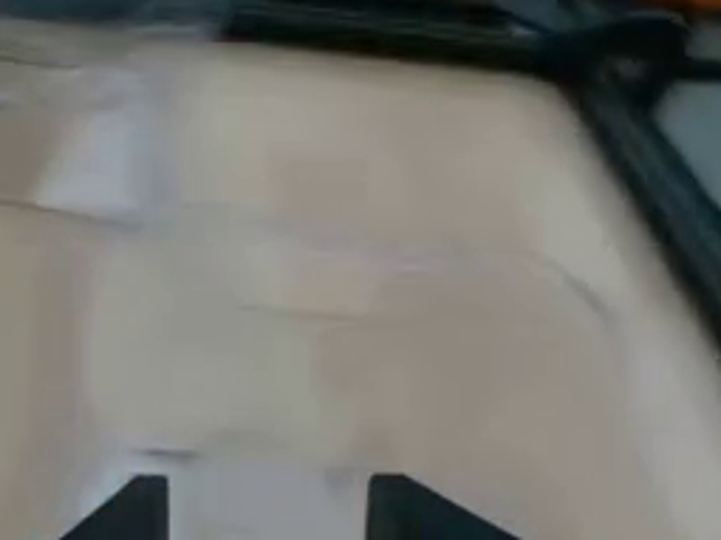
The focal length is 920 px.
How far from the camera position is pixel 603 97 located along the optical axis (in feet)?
1.974

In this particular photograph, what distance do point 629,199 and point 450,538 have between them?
479 mm

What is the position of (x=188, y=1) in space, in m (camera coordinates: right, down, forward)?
(-0.105, -0.162, 0.555)

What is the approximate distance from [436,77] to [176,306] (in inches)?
10.89

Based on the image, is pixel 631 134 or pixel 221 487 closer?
pixel 221 487

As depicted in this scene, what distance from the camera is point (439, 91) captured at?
58.1cm

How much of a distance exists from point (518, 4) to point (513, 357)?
1.062ft

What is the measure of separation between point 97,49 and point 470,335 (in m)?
0.271

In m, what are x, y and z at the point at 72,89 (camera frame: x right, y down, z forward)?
(-0.157, -0.099, 0.485)

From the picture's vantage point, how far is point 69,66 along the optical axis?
500 mm

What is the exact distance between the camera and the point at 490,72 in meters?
0.615

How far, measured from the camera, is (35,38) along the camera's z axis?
51.3 cm

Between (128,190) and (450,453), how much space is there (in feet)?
0.639

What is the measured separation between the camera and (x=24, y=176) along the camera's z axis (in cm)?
42.1

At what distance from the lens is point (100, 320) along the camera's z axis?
367 millimetres

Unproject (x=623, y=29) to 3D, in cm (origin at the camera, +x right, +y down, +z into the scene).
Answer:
(16.0, -14.9, 62.7)

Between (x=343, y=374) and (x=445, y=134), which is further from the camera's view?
(x=445, y=134)

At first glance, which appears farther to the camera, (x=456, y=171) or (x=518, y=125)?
(x=518, y=125)

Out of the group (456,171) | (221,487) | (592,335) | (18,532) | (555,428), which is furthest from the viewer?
(456,171)

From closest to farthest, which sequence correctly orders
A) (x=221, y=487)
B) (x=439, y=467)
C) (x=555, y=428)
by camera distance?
1. (x=221, y=487)
2. (x=439, y=467)
3. (x=555, y=428)

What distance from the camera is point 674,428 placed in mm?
413

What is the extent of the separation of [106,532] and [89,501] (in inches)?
9.38

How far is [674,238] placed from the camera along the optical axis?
50.9 centimetres
